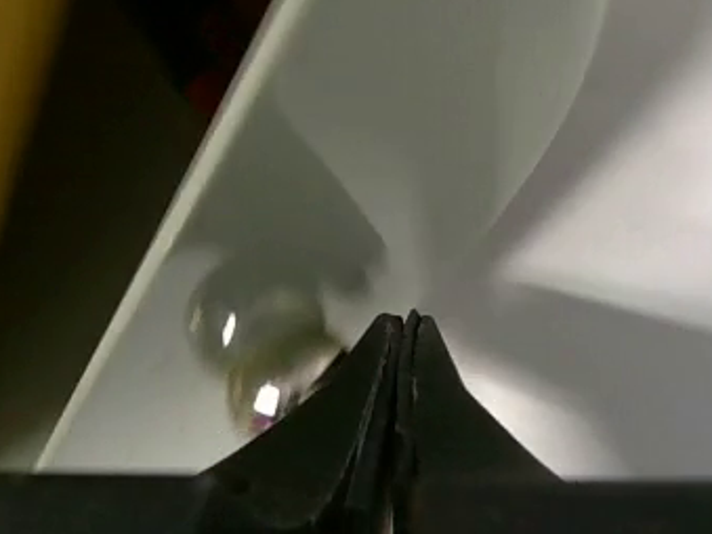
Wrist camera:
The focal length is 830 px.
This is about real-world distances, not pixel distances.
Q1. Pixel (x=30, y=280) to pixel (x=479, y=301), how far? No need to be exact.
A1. 0.11 metres

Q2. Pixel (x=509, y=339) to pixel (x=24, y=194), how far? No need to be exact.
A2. 0.12 metres

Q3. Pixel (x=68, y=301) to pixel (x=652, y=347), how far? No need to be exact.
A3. 0.14 metres

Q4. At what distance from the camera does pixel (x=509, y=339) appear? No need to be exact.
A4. 0.18 metres

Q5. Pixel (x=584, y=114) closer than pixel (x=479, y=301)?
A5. Yes

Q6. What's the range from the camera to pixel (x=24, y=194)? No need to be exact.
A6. 0.20 metres

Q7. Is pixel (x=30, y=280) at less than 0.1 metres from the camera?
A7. No

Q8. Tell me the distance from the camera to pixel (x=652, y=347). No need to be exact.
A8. 0.15 metres

